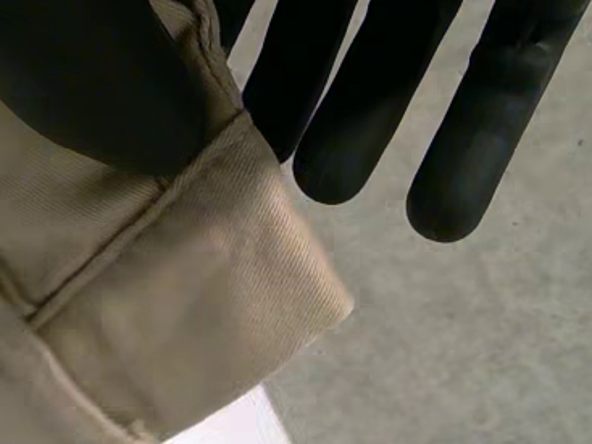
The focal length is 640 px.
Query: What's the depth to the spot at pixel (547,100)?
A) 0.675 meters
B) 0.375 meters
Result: A)
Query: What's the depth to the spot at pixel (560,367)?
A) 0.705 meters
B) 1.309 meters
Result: A)
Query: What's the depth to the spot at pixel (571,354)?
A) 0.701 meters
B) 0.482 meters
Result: A)
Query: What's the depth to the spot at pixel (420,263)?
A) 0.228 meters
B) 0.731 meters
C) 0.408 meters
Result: B)
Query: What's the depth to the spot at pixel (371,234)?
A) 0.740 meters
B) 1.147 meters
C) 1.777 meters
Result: A)
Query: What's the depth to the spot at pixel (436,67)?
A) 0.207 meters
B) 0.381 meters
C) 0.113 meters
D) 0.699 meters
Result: D)
